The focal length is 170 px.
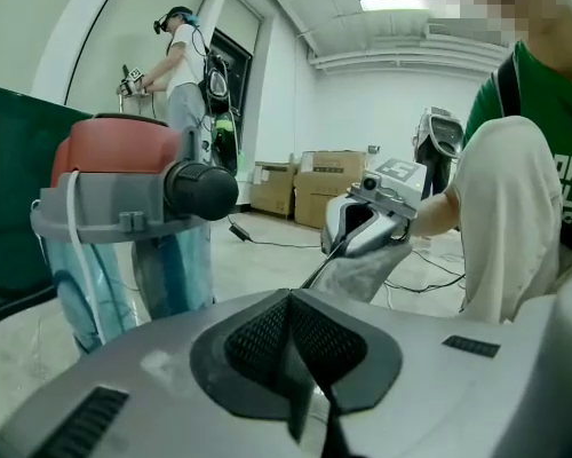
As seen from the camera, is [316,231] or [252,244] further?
[316,231]

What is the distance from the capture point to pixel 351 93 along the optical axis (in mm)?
2285

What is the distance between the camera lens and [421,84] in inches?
68.26

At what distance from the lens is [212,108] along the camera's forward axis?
84.0cm

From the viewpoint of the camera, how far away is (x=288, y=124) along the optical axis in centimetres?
208.2

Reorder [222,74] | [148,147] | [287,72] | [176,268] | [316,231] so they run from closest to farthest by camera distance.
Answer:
1. [148,147]
2. [176,268]
3. [222,74]
4. [316,231]
5. [287,72]

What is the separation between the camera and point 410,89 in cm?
185.1

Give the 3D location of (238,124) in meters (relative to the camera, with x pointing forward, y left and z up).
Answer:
(1.743, 0.556, 1.203)

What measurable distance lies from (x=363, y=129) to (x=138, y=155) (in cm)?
302.7

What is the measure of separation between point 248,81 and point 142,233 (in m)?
2.266

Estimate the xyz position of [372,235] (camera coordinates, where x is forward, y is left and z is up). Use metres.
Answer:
(0.172, -0.090, -0.008)

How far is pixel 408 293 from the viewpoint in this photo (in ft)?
2.038

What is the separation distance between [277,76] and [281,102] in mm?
346

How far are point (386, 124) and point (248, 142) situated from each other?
84.43 inches

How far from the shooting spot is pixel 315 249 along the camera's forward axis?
3.413 feet

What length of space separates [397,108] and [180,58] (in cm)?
290.7

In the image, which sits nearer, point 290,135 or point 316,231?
point 316,231

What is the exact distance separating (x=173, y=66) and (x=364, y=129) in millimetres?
2671

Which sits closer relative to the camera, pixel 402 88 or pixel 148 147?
pixel 148 147

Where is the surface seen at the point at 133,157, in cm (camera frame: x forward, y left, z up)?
(14.0, 16.5, 7.2)

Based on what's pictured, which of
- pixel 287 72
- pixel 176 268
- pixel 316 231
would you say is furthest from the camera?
pixel 287 72

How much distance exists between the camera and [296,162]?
149.4 cm

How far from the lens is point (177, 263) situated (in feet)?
0.696
